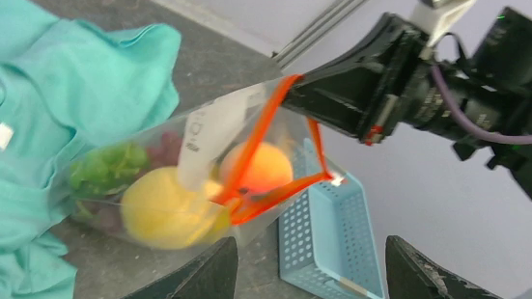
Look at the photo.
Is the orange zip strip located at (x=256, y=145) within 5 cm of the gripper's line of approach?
no
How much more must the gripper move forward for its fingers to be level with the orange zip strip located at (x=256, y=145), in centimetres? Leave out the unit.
13.8
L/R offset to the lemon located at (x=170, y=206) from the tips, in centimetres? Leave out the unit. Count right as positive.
-11.8
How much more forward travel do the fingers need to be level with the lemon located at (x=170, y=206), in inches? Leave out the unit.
4.4
